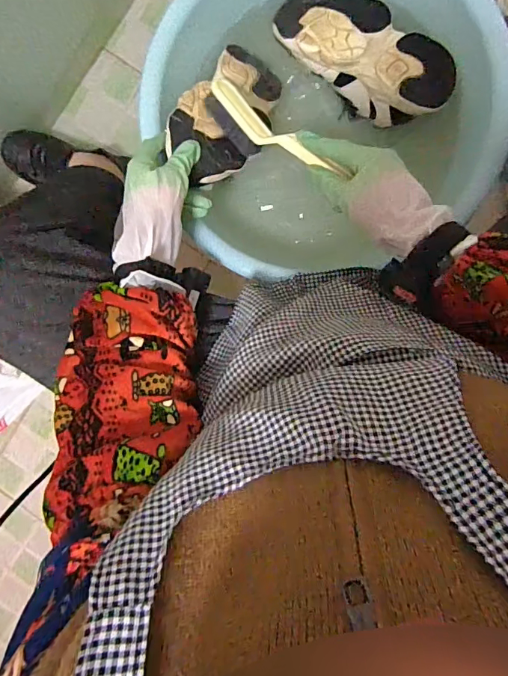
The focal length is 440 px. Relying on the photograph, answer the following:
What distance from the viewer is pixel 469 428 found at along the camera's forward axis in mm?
249

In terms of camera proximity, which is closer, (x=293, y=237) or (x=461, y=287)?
(x=461, y=287)

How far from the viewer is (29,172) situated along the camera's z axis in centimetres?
84.0

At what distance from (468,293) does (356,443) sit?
0.665 feet

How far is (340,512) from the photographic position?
0.242 m

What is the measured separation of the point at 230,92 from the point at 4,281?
0.322 m

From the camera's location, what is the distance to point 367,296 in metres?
0.455

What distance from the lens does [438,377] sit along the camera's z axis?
291 millimetres

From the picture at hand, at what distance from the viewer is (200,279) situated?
490 millimetres

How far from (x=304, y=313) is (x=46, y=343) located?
26.1 centimetres

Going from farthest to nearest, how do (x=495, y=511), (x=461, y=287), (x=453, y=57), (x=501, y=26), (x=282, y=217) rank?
1. (x=282, y=217)
2. (x=453, y=57)
3. (x=501, y=26)
4. (x=461, y=287)
5. (x=495, y=511)

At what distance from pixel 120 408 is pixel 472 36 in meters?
0.574

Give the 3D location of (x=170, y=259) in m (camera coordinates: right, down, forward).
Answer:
(-0.086, -0.083, 0.455)

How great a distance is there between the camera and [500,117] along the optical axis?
49.2 cm

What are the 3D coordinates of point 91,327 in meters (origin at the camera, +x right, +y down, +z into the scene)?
(-0.157, -0.012, 0.434)

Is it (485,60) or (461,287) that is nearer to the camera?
(461,287)

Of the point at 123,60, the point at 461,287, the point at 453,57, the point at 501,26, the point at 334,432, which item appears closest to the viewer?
the point at 334,432

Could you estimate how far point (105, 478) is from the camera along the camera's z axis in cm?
35.1

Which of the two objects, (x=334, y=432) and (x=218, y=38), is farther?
(x=218, y=38)

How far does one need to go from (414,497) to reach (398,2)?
597mm

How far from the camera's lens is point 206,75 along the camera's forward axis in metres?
0.593

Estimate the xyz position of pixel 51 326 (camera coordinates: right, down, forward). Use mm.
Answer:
(-204, -13, 451)

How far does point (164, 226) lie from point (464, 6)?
0.439 m
